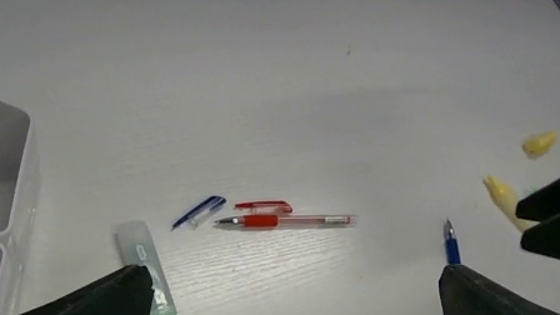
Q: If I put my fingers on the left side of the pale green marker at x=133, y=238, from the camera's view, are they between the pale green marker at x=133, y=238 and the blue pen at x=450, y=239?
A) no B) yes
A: A
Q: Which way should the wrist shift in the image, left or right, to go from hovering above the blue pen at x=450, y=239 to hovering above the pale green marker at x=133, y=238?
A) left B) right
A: A
